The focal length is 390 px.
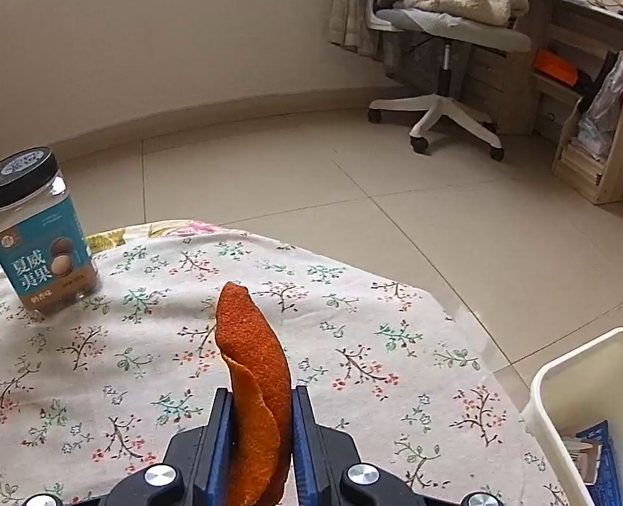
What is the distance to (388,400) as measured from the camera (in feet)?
0.95

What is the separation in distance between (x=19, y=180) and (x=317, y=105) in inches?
59.06

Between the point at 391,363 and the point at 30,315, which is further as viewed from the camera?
the point at 30,315

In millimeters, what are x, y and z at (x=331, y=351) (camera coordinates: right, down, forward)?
(18, 83, 328)

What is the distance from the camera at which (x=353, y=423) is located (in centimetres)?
27.3

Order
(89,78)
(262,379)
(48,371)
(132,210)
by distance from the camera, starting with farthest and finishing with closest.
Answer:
(89,78)
(132,210)
(48,371)
(262,379)

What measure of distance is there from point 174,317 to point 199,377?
7.4cm

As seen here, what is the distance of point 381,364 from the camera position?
1.036ft

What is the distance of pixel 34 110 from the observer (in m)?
1.17

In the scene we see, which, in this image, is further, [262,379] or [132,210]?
[132,210]

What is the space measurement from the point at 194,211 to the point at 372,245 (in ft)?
1.53

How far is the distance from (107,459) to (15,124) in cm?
151.3

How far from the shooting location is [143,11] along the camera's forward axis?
115.2 centimetres

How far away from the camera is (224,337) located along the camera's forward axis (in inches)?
4.38

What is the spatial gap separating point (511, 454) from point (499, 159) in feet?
4.37

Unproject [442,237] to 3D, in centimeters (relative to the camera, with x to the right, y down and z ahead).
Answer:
(32.1, -4.4, 92.8)

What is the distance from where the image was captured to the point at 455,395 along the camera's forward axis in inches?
11.50

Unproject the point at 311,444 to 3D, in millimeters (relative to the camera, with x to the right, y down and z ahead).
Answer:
(1, 44, 83)

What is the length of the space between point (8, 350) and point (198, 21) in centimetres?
137.9

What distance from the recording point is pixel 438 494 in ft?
0.74

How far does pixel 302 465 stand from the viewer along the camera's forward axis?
79 mm

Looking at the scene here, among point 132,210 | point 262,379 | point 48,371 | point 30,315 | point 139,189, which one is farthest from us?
point 139,189

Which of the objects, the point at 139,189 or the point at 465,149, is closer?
the point at 139,189
